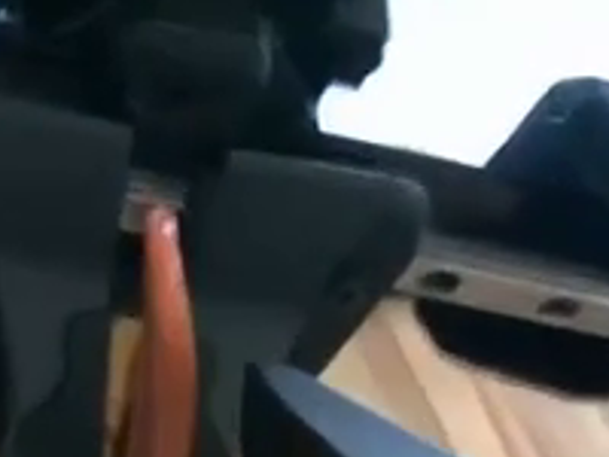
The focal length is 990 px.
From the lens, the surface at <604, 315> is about 18 centimeters away.
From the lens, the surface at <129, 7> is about 15 centimeters away.
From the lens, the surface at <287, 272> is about 14 centimeters away.
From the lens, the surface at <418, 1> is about 340 centimeters away.
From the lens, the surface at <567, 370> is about 20 centimeters away.
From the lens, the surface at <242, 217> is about 14 centimeters away.
